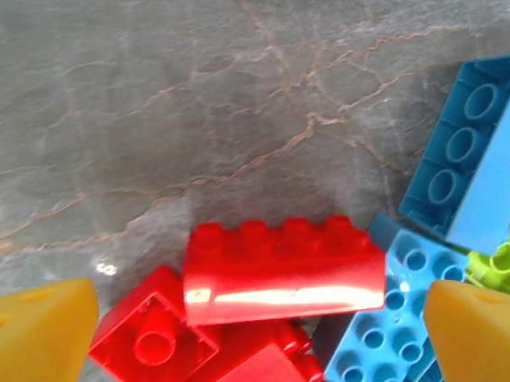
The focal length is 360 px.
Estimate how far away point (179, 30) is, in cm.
12.3
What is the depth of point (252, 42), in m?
0.127
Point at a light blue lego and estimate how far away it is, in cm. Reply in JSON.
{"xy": [490, 140], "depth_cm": 11.0}
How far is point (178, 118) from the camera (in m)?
0.128
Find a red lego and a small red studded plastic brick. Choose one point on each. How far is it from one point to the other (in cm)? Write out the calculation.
Red lego: pixel (299, 268), depth ≈ 11.0 cm
Small red studded plastic brick: pixel (261, 350), depth ≈ 11.3 cm
Difference across the image ≈ 3.0 cm
Depth difference = 11.3 - 11.0 = 0.3 cm
Distance = √(difference across the image² + depth difference²) = √(3.0² + 0.3²) = 3.0 cm
